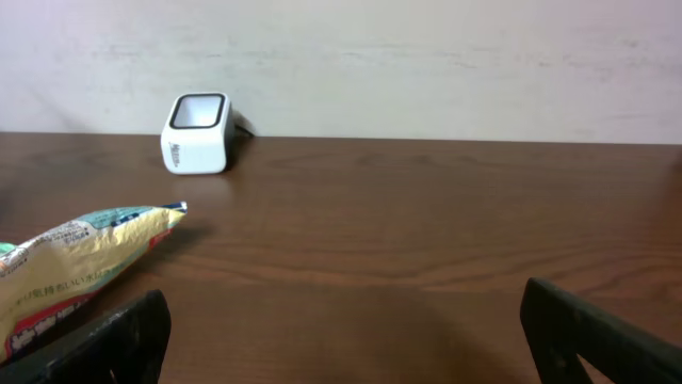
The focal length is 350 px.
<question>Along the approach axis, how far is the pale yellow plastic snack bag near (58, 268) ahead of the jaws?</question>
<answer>Something like 5.1 in.</answer>
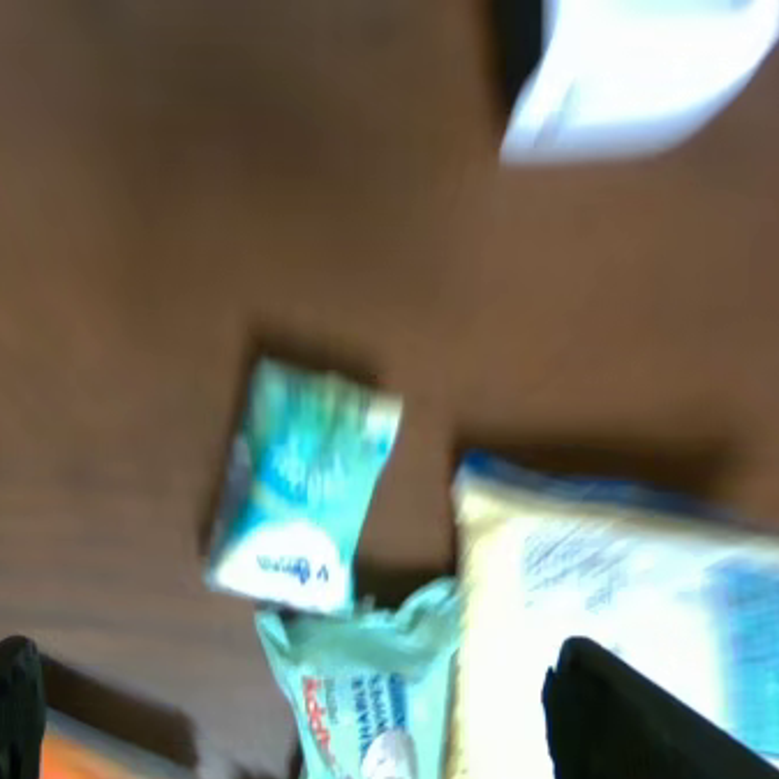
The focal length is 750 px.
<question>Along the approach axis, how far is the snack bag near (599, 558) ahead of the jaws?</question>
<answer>Something like 5.3 in.</answer>
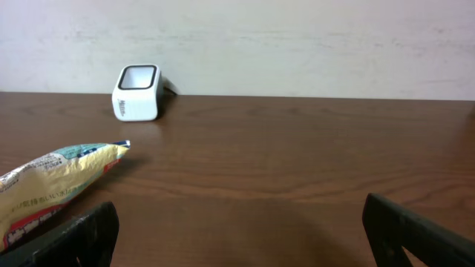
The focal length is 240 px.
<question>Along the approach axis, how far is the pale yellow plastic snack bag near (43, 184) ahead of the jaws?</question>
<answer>Something like 5.2 in.</answer>
